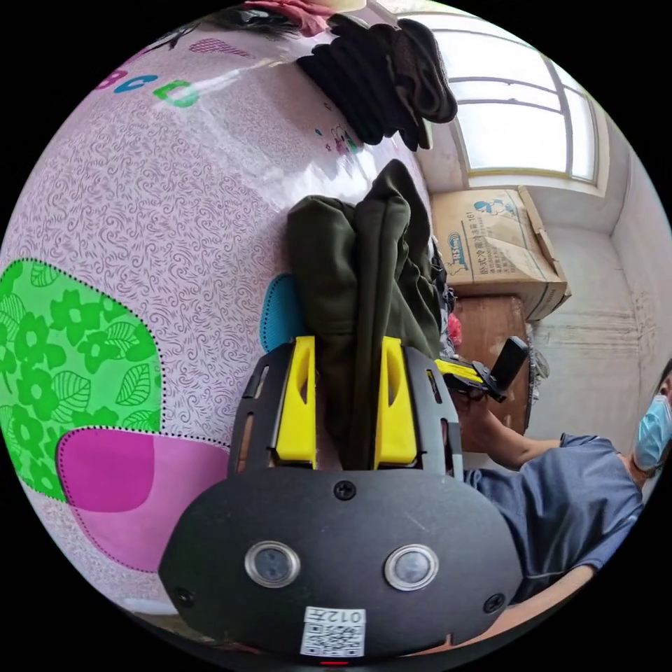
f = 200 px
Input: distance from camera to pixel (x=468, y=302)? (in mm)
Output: The estimated depth of pixel (x=468, y=302) from the camera is 1284 mm.
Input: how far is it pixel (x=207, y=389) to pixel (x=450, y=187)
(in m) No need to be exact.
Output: Measured in 3D, the distance from pixel (x=207, y=389) to pixel (x=450, y=187) is 2.57 m.
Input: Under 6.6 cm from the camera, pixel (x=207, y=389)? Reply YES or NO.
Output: NO
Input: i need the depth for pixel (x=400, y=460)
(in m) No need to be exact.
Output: In this image, the depth of pixel (x=400, y=460) is roughly 0.06 m.
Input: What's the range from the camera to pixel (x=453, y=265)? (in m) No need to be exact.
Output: Measured from the camera, pixel (x=453, y=265) is 1.29 m away.
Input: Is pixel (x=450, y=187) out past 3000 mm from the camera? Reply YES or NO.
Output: NO
